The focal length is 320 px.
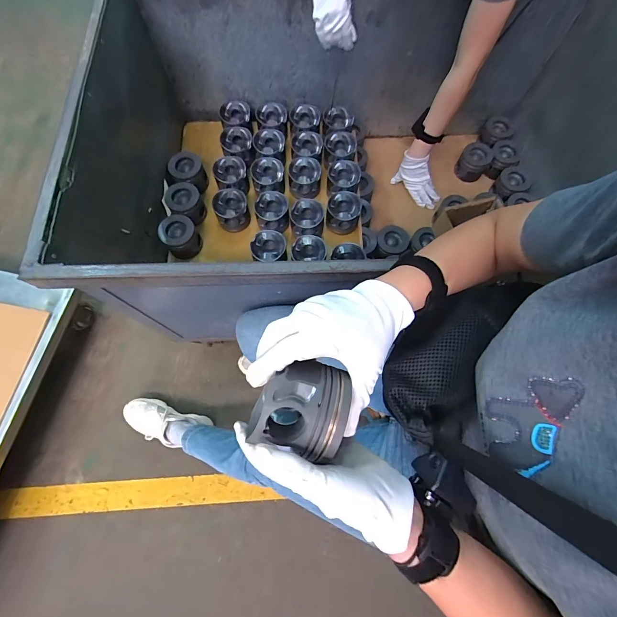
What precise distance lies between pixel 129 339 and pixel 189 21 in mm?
908

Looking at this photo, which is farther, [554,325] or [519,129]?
[519,129]

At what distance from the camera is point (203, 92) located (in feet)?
3.040

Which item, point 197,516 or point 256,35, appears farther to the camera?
point 197,516

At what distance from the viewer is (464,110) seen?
102.0cm

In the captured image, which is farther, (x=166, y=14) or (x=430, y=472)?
(x=166, y=14)

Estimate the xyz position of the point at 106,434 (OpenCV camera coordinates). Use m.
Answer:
(-0.623, 0.390, 1.000)

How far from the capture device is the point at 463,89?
77.8 centimetres

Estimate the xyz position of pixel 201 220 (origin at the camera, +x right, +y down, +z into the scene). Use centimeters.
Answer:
(-28.7, -23.5, 86.7)

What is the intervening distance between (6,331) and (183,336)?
52.0 cm

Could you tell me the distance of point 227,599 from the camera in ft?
3.229

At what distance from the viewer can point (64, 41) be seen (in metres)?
1.432

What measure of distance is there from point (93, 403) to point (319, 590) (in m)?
0.917

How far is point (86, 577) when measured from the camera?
0.896m

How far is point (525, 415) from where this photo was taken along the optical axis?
257 mm

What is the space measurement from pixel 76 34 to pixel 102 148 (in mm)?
1001

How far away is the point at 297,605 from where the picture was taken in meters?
0.988

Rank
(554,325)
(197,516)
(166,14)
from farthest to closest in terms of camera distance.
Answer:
1. (197,516)
2. (166,14)
3. (554,325)

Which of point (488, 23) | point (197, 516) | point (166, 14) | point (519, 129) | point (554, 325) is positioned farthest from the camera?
point (519, 129)

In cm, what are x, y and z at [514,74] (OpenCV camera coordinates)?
(58.2, -66.2, 91.4)

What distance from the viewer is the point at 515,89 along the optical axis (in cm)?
96.0

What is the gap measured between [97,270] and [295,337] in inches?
12.78

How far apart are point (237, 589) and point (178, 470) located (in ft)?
1.374
